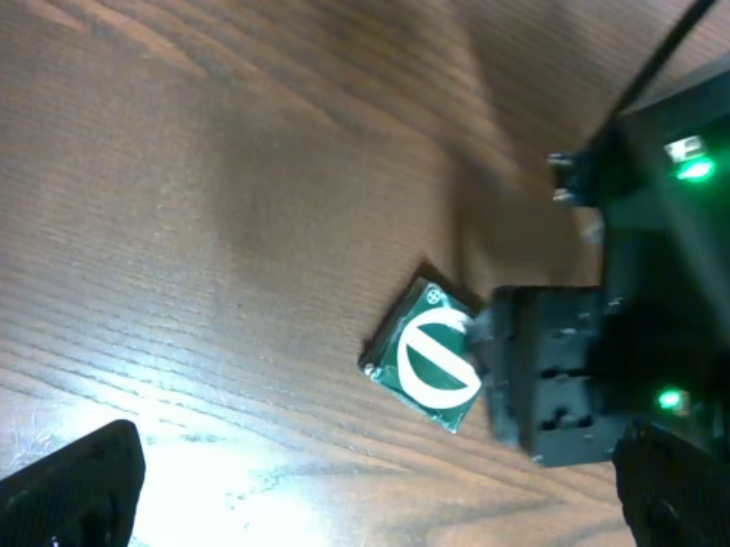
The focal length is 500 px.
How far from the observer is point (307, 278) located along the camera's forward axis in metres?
0.273

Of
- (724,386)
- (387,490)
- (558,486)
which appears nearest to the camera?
(724,386)

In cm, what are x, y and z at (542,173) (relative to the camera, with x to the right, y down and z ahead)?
(11.3, -6.4, 31.4)

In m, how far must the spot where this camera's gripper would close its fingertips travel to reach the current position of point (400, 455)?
0.208

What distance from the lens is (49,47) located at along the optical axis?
0.239 m

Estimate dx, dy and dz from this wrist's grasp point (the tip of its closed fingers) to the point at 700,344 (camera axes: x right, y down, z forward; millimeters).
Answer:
(96, -13, 45)

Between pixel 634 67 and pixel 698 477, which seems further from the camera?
pixel 634 67

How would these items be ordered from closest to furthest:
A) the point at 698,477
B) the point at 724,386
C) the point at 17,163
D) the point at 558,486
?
the point at 698,477 < the point at 724,386 < the point at 17,163 < the point at 558,486

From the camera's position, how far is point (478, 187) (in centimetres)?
30.1

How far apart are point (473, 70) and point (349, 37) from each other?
7.9 cm

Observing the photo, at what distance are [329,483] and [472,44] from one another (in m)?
0.273

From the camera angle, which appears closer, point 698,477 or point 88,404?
point 698,477

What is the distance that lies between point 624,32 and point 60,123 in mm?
350

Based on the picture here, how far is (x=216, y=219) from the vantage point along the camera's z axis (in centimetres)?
26.0

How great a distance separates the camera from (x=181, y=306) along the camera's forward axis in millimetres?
256

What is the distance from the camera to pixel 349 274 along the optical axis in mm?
280

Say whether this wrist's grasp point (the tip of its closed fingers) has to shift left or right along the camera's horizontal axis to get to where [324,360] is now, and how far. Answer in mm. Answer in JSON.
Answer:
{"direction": "left", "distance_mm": 23}

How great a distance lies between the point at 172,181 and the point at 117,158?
0.091ft

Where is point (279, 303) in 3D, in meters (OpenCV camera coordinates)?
(-0.046, 0.016, 0.269)

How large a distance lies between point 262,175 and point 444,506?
8.73 inches

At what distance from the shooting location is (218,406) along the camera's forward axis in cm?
26.1

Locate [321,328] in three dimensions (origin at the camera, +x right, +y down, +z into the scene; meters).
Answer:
(-0.024, 0.031, 0.275)

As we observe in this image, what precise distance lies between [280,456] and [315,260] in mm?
109

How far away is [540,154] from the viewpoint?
0.313 m

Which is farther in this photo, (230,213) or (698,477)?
(230,213)

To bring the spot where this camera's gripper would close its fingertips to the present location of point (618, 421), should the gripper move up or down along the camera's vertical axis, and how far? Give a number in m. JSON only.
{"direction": "down", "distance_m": 0.020}

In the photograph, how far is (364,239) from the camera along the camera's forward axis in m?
0.282
